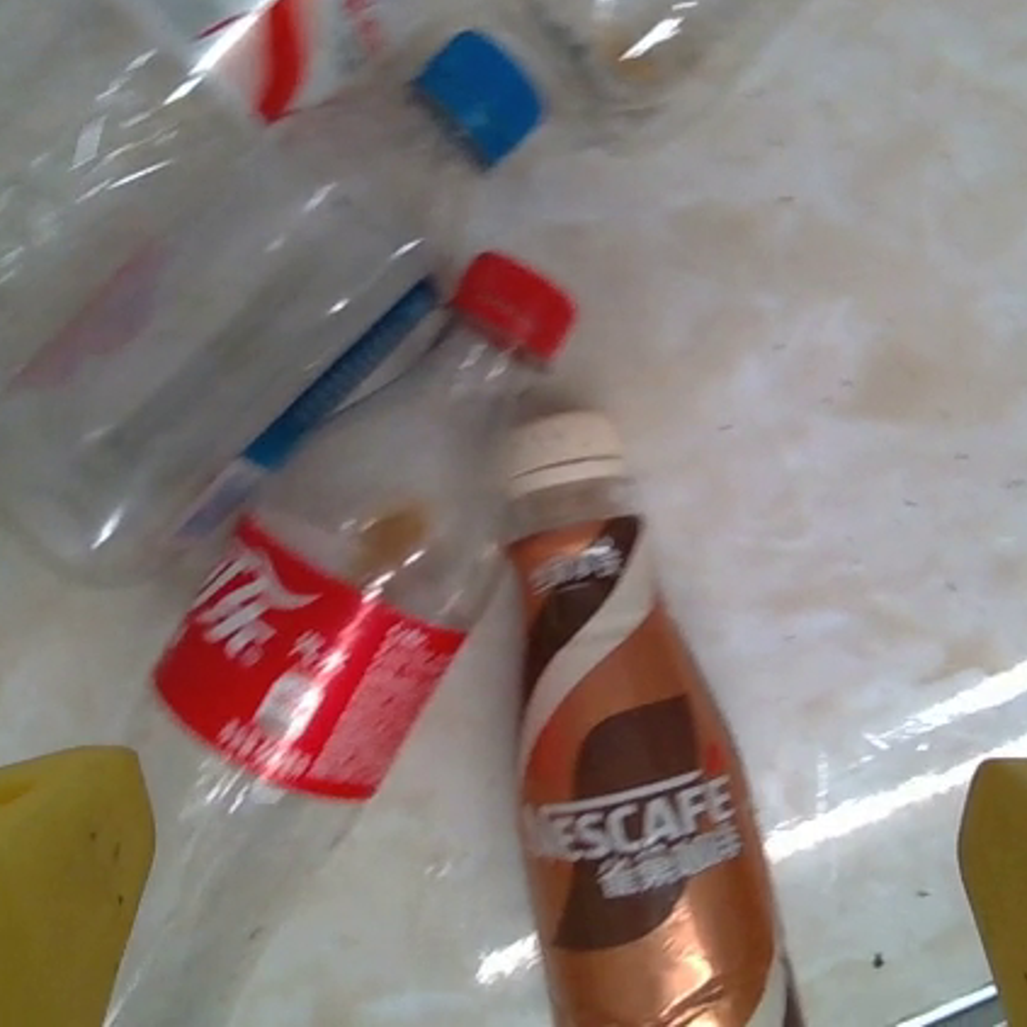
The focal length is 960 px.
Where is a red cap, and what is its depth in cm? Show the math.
Pixel: (508, 299)
Edges: (461, 279), (570, 333)
Size in pixels = sqrt((570 - 461)^2 + (333 - 279)^2) = 122 px
Physical size ≈ 2.9 cm
Distance = focal length * physical size / size in pixels = 960 * 2.9 / 122 = 22.8 cm
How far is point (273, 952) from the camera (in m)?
0.262
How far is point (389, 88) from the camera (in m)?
0.268
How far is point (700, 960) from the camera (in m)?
0.203
